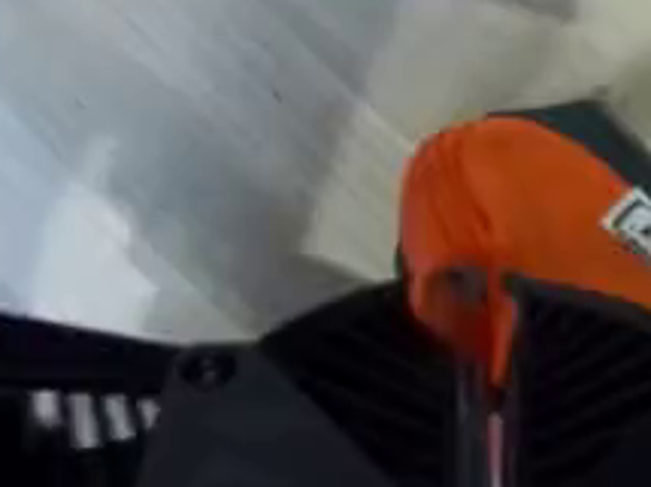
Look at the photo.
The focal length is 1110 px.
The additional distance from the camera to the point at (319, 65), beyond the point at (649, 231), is 9 centimetres.
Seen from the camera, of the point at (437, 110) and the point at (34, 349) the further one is the point at (437, 110).
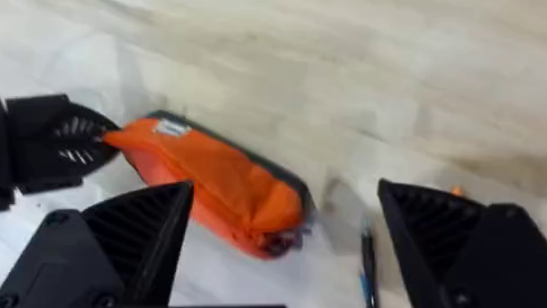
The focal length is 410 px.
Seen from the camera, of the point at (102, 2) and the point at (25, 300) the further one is the point at (102, 2).
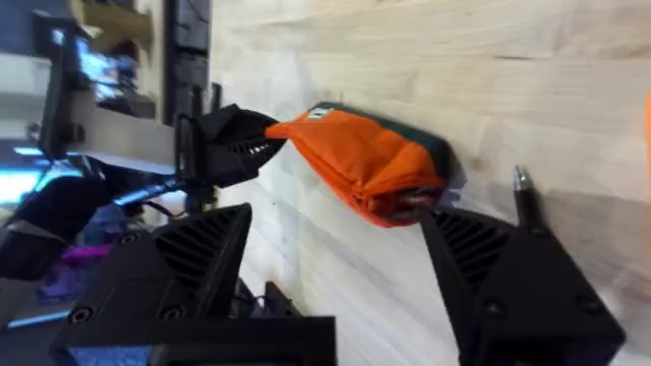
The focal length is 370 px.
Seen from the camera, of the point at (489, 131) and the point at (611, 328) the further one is the point at (489, 131).
